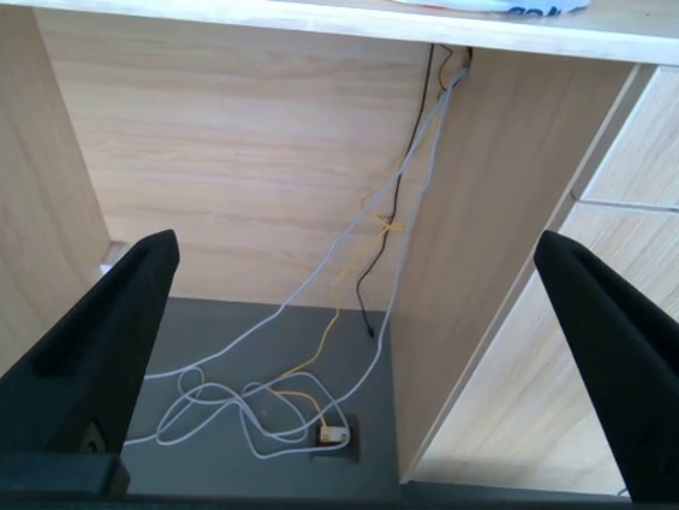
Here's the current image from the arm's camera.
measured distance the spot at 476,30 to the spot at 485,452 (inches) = 25.4
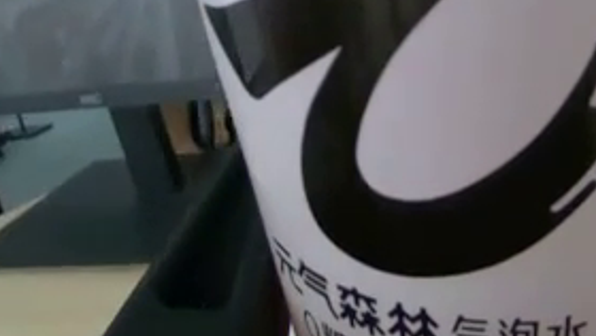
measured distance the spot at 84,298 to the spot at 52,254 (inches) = 3.4
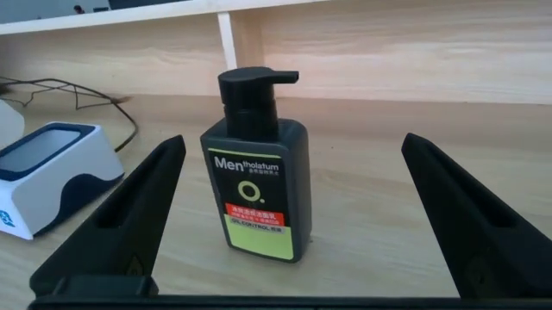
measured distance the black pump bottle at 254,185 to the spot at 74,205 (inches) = 8.0
